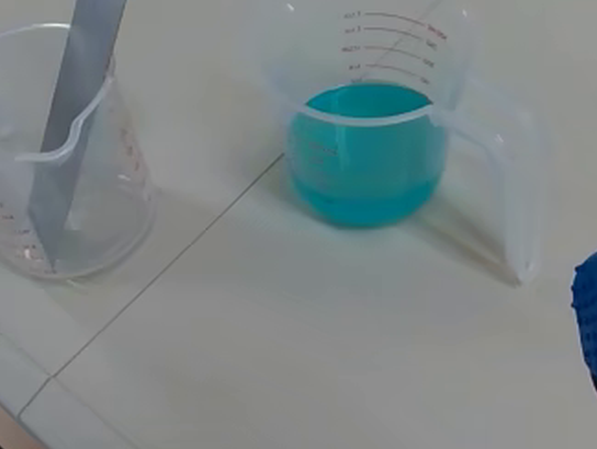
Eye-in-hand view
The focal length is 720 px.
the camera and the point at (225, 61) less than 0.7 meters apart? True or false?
True
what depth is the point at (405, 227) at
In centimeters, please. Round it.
Close to 34 centimeters.
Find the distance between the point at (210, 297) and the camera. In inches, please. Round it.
I'd estimate 13 inches.
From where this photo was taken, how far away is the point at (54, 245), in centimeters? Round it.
About 32 centimeters from the camera.
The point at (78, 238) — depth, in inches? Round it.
Around 13 inches.
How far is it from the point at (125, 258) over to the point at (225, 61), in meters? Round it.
Looks like 0.14 meters.
